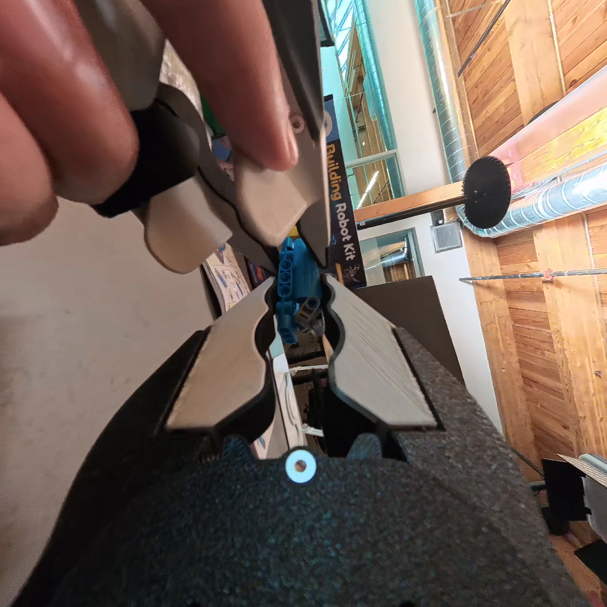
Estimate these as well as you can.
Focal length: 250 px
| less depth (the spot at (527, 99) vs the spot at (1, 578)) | The spot at (1, 578) |
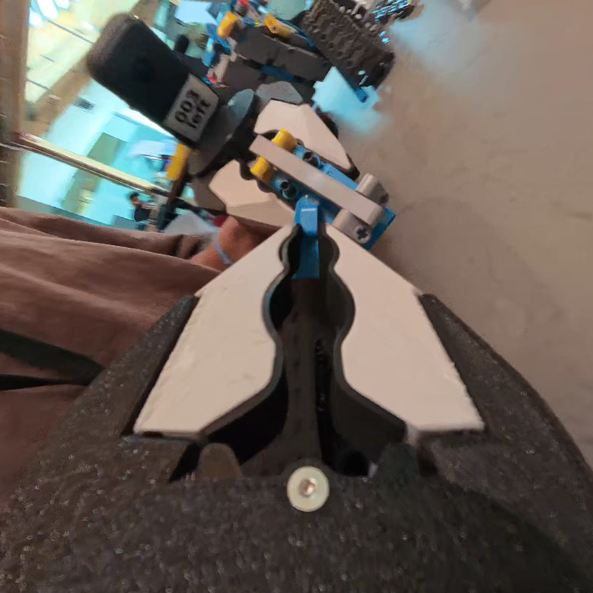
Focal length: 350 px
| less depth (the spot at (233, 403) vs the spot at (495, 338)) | The spot at (233, 403) |
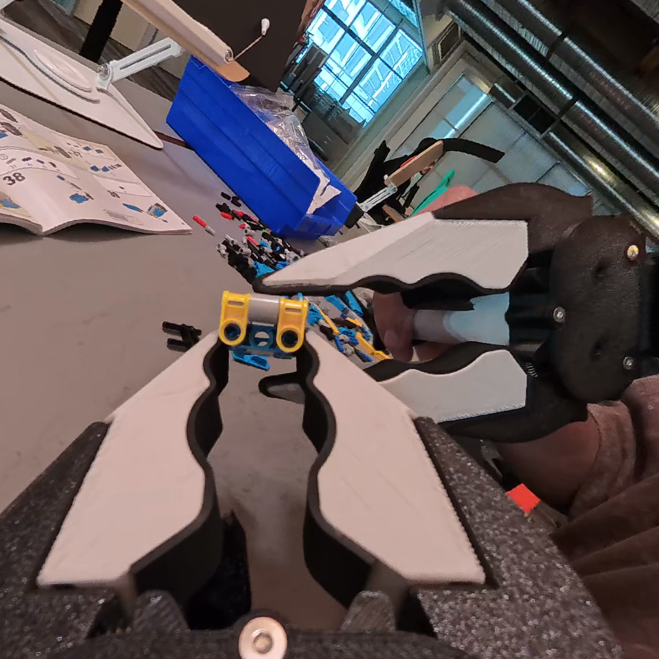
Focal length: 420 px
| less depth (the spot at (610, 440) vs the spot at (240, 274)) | The spot at (610, 440) |
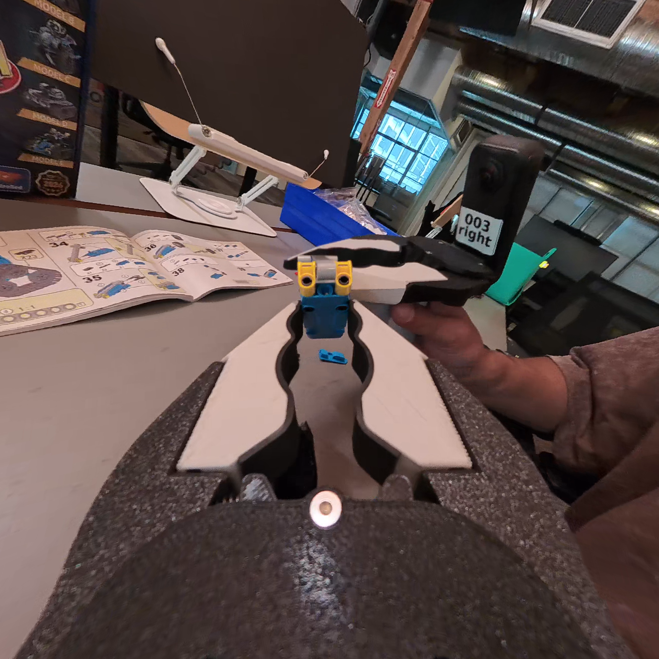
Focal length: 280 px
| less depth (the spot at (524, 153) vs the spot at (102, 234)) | The spot at (524, 153) |
